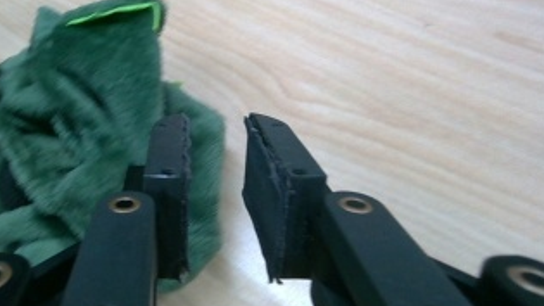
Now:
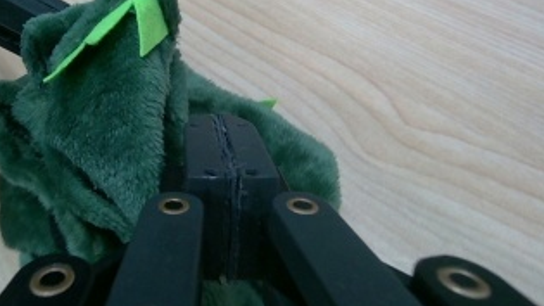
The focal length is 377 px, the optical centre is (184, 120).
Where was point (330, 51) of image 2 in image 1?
[233, 47]
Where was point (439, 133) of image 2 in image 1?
[312, 102]
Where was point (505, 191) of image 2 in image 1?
[356, 139]
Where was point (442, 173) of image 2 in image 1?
[314, 131]
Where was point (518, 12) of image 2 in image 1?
[372, 8]
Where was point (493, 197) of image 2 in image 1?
[348, 145]
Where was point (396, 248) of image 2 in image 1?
hidden
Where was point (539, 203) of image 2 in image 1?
[378, 144]
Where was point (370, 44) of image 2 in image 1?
[264, 39]
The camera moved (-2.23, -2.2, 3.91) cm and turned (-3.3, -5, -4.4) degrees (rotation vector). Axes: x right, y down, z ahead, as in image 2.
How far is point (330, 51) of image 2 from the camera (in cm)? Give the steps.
Match in image 1: (233, 47)
Lens distortion: small
Corrected for the turn = (233, 47) rotated by (3.3, 5, 4.4) degrees = (274, 28)
Parallax in x = 274 - 330 = -56 px
Pixels from centre = 274 - 184 = 90 px
Depth = (focal length * move right - pixels from centre * move ahead) / parallax = (377 * (-2.23) - 90 * 3.91) / (-56) = (-840.71 - 351.9) / (-56) = -1192.61 / (-56) = 21.3 cm
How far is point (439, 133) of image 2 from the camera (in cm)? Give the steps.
Match in image 1: (312, 102)
Lens distortion: small
Corrected for the turn = (312, 102) rotated by (3.3, 5, 4.4) degrees = (352, 91)
Parallax in x = 352 - 439 = -87 px
Pixels from centre = 352 - 184 = 168 px
Depth = (focal length * move right - pixels from centre * move ahead) / parallax = (377 * (-2.23) - 168 * 3.91) / (-87) = (-840.71 - 656.88) / (-87) = -1497.59 / (-87) = 17.2 cm
